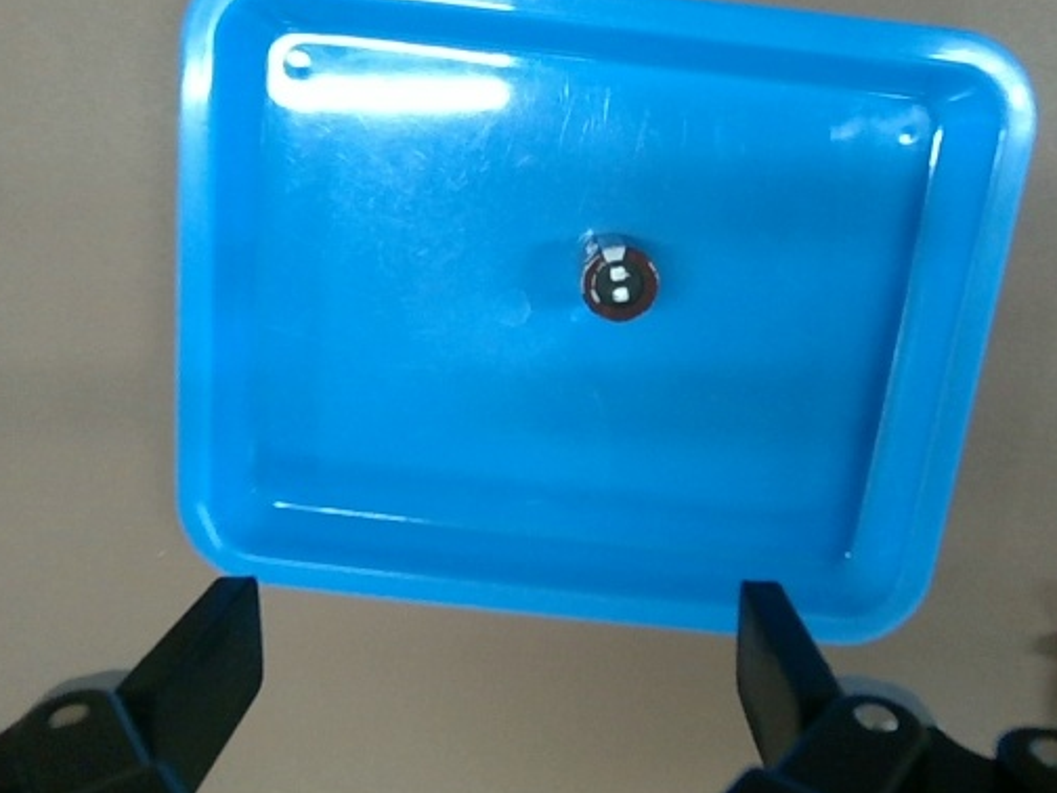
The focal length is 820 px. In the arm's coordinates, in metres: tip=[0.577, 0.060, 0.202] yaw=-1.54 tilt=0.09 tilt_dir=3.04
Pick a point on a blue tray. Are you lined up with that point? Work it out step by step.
Blue tray: at (420, 152)
Where the gripper would land: (532, 375)
Offset right in the picture ≈ -0.046 m
Offset up in the picture ≈ 0.099 m
Picture right, in the arm's axes = (cos(yaw), sin(yaw)) = (cos(-1.54), sin(-1.54)) = (0.031, -1.000)
Picture up, in the arm's axes = (-sin(yaw), cos(yaw)) = (1.000, 0.031)
Move = offset right · picture right + offset up · picture up = -0.046 · (0.031, -1.000) + 0.099 · (1.000, 0.031) = (0.098, 0.049) m
New position = tip + move = (0.577, 0.060) + (0.098, 0.049) = (0.675, 0.109) m
Distance to move = √(0.098² + 0.049²) = 0.110 m
Lined up (within 0.02 m)? 0.110 ≥ 0.02, so no
